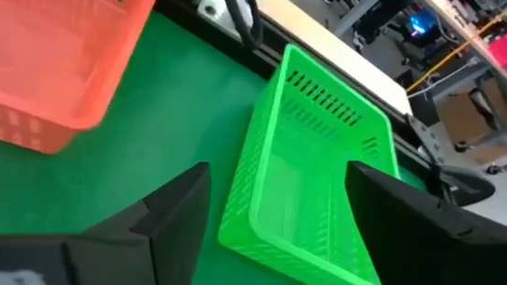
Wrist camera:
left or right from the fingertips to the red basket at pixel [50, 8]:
left
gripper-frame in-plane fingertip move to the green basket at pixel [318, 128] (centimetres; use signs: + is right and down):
+5.1, +4.5
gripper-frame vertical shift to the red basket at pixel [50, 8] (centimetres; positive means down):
-5.6
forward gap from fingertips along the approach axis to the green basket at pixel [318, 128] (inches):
6.0
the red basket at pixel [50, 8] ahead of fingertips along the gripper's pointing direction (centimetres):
10.5
